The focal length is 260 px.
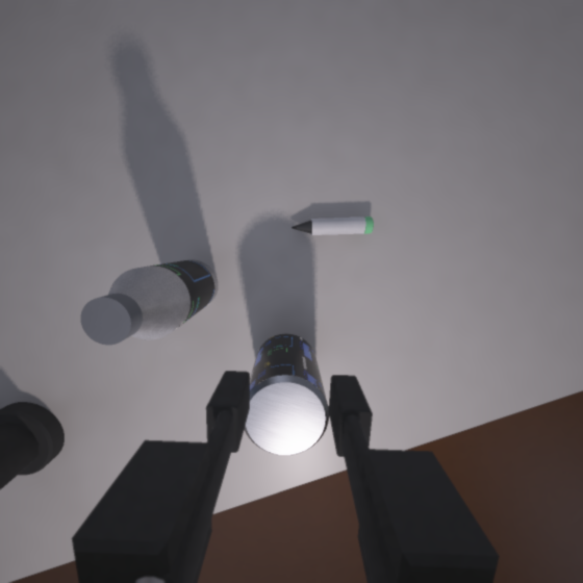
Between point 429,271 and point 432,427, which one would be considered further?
point 432,427

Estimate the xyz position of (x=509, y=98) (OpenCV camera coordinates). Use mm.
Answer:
(229, -203, 277)

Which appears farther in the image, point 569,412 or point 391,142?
point 569,412

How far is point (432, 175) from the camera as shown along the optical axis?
28.9 cm

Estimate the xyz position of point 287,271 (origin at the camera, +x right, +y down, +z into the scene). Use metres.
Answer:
(-0.004, -0.024, 0.306)

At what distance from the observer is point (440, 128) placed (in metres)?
0.281

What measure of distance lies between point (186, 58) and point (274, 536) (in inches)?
78.85

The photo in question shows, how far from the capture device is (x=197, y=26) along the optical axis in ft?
0.859

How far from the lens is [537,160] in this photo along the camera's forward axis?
11.34 inches

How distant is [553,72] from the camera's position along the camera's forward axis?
273mm

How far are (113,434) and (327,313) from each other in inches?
12.40

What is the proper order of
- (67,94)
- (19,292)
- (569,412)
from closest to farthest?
(67,94) → (19,292) → (569,412)

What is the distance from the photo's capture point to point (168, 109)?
27.4cm

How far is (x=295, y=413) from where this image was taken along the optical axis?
0.709 ft

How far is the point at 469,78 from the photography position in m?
0.273

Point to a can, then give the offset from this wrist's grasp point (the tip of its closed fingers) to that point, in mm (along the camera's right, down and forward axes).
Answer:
[286,397], offset (-3, 47, 112)

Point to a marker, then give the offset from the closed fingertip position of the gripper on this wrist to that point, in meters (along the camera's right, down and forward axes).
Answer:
[336,226], offset (0.049, -0.108, 0.179)

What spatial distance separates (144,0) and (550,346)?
0.586m

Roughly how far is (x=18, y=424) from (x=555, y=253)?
0.663m

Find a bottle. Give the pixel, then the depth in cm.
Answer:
[150, 302], 18.1 cm
